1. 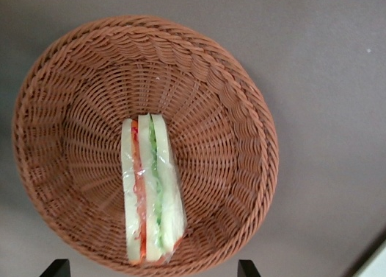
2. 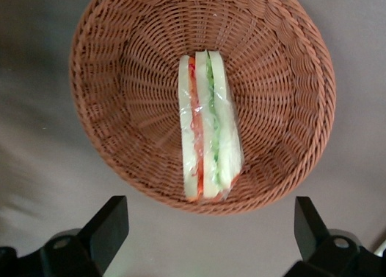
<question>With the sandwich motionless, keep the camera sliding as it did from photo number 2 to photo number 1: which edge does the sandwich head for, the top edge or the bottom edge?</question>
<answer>the bottom edge</answer>
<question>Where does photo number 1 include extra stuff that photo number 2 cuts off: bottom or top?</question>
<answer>top</answer>
